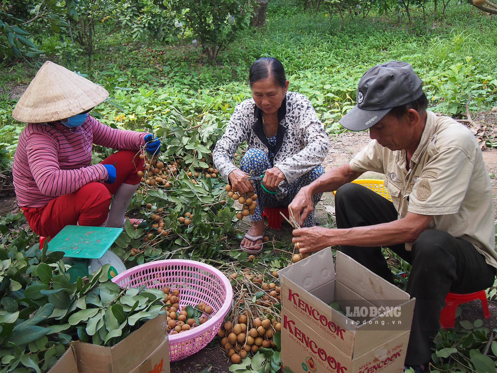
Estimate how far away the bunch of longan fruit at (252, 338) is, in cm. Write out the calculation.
Edges: (222, 346), (278, 321)
Real span ≈ 28.4 cm
Apparent span = √((278 - 222)² + (346 - 321)²) = 61 px
Focal length ≈ 400 px
Depth = focal length · real span / apparent span = 400 · 28.4 / 61 = 186.2 cm
